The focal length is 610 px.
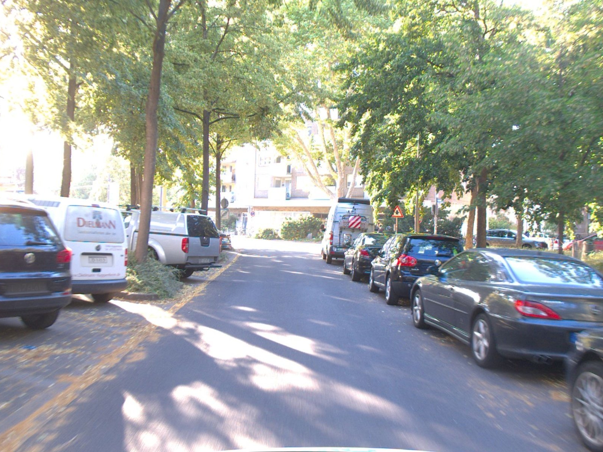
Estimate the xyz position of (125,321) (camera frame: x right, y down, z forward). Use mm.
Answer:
(-2700, 1402, 9326)

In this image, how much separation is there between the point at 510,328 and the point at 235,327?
4.14 meters

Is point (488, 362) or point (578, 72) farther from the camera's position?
point (578, 72)

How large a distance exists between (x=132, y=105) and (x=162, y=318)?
472 inches

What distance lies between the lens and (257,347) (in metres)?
7.59

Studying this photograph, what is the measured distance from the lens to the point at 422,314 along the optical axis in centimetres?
973

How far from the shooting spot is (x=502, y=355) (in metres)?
6.80

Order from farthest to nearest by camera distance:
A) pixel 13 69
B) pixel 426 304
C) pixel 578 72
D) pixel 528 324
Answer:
pixel 13 69 > pixel 578 72 > pixel 426 304 > pixel 528 324

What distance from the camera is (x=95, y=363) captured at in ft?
21.9

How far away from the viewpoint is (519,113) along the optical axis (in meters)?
13.3

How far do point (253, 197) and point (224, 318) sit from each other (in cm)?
6590

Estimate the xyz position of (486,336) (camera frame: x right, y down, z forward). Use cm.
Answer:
(216, 122, 710)

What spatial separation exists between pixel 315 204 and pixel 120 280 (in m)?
55.6

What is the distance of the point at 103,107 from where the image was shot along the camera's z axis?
2269cm

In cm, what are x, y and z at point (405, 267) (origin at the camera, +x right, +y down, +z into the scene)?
(209, 80, 1228)

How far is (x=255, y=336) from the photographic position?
27.7 ft

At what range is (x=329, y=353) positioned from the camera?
285 inches

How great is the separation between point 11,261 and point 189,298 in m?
5.65

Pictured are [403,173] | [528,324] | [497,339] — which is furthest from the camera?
[403,173]

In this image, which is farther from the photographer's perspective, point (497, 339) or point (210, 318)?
point (210, 318)

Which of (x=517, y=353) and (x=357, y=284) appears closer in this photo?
(x=517, y=353)

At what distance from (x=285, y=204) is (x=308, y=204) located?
146 inches

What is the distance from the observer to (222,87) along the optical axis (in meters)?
23.7
